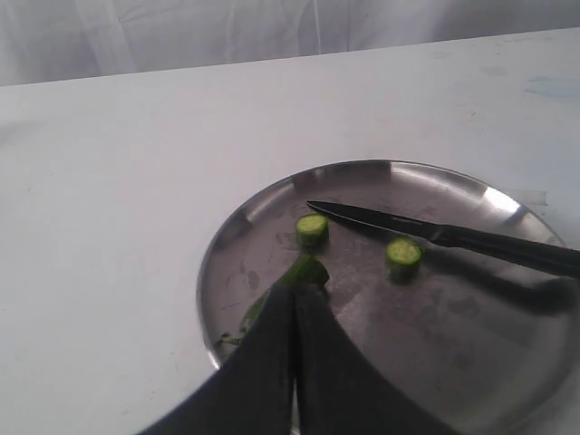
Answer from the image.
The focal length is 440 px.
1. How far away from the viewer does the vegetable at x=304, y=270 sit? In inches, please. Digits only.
12.0
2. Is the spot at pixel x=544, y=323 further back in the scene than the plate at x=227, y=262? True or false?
False.
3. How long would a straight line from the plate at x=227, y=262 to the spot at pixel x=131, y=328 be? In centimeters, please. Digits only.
8.2
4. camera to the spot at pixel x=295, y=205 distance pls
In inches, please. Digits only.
15.8
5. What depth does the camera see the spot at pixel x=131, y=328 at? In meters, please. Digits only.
0.304
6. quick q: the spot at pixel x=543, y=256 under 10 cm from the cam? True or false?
False.
